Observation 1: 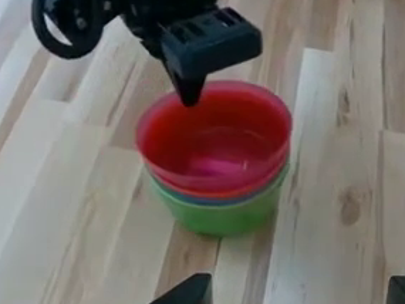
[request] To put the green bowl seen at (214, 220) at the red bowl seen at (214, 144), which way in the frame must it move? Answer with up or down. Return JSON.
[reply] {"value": "up"}
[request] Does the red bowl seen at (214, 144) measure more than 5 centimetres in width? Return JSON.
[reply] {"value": true}
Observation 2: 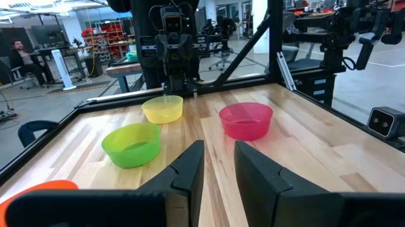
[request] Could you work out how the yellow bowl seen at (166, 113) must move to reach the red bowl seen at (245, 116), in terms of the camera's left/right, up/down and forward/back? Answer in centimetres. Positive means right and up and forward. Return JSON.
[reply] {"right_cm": 20.4, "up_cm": -1.0, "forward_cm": -3.5}
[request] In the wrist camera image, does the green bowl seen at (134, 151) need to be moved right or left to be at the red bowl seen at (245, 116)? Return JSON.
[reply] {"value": "right"}
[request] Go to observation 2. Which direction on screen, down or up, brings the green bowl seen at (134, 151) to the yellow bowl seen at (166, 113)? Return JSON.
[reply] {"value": "up"}
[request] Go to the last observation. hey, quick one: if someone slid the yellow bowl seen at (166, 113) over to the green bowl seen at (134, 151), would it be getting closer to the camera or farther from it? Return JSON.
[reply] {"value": "closer"}
